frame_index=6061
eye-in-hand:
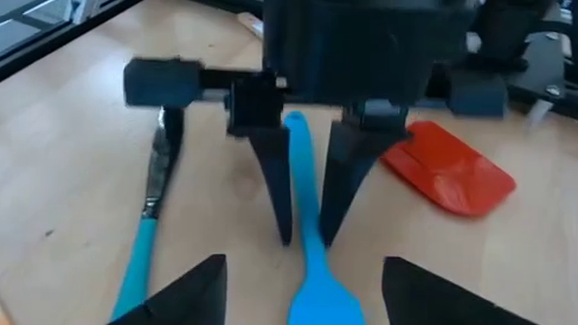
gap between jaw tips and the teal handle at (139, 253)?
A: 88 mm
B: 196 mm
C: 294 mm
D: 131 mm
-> D
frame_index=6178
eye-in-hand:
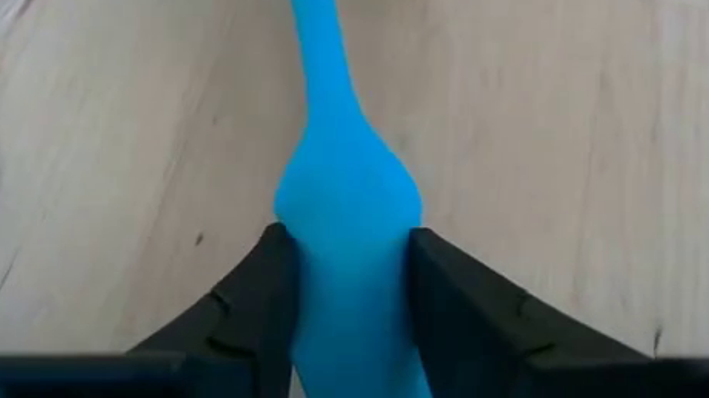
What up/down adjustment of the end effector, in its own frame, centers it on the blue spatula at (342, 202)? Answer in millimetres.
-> up by 14 mm
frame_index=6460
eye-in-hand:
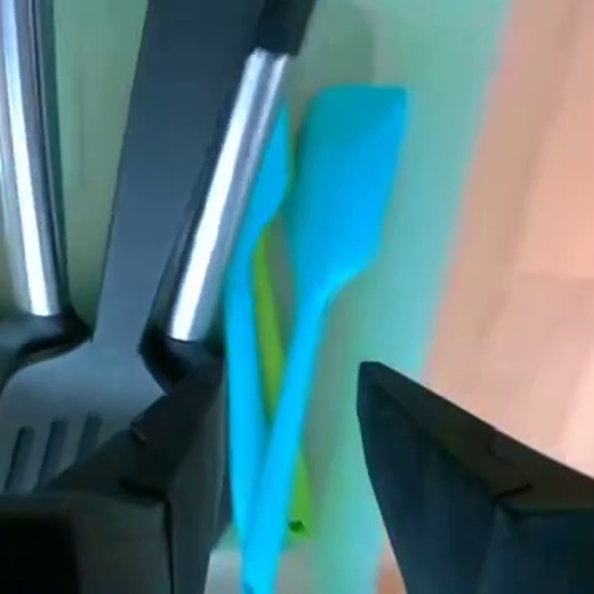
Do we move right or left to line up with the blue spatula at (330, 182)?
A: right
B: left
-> A
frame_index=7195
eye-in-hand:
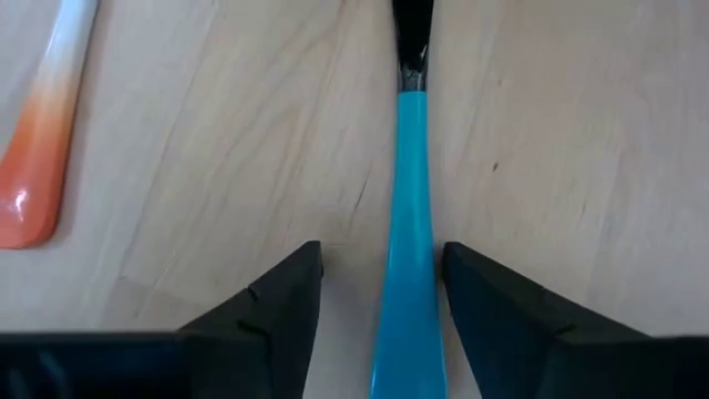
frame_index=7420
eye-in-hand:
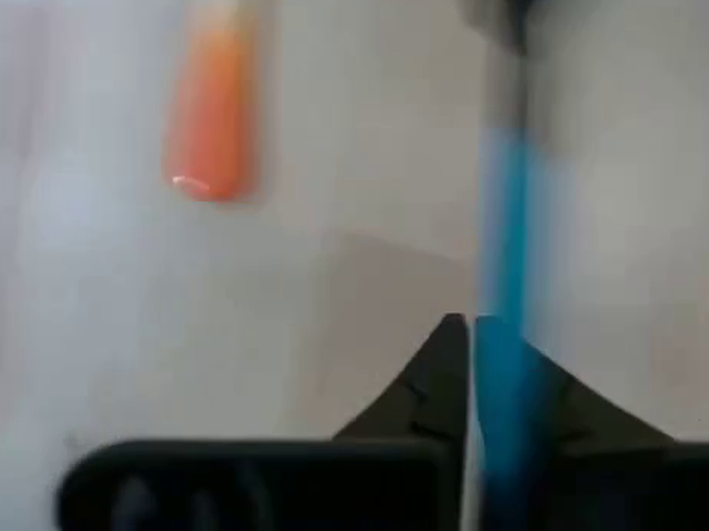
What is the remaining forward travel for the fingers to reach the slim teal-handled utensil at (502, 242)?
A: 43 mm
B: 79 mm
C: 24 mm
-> C
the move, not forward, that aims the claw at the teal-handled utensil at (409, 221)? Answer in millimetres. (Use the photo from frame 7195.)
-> right by 5 mm and up by 14 mm
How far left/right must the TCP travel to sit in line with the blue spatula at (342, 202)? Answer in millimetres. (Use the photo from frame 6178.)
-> left by 4 mm
